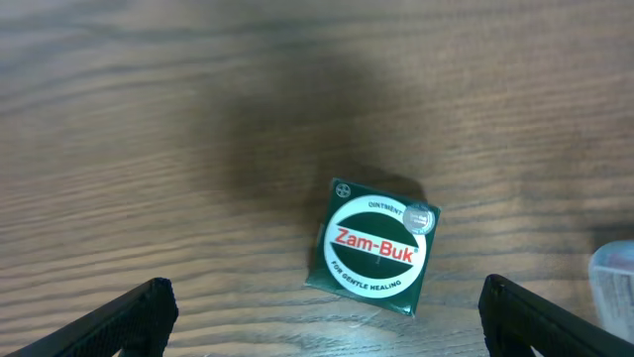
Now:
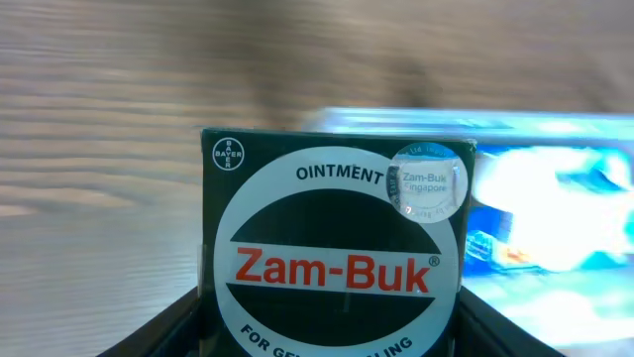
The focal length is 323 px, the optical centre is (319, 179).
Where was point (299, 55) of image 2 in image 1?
[556, 129]
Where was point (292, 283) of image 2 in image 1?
moved
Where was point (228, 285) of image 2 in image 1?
moved
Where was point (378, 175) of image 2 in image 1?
moved
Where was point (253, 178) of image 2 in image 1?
moved
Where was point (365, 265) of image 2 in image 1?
moved
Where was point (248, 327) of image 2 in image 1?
moved
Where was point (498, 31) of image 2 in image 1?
out of view
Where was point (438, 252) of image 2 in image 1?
moved
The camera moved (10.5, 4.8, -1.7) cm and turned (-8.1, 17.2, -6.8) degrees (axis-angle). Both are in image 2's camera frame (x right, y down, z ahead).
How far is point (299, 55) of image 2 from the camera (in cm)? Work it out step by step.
Same point in image 1: (556, 129)
Lens distortion: small
With the camera's turn undone = (556, 129) rotated by (8.1, -17.2, 6.8) degrees = (440, 112)
Disparity in x = 440 - 299 = 141 px
Pixels from centre = 440 - 319 = 121 px
Depth = (focal length × move right - pixels from centre × move ahead) / disparity = (323 × 10.5 - 121 × (-1.7)) / 141 = (3391.5 - (-205.7)) / 141 = 3597.2 / 141 = 25.5 cm
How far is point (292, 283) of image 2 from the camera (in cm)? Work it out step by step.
Same point in image 1: it moved, so can't triangulate
Depth ≈ 7.1 cm
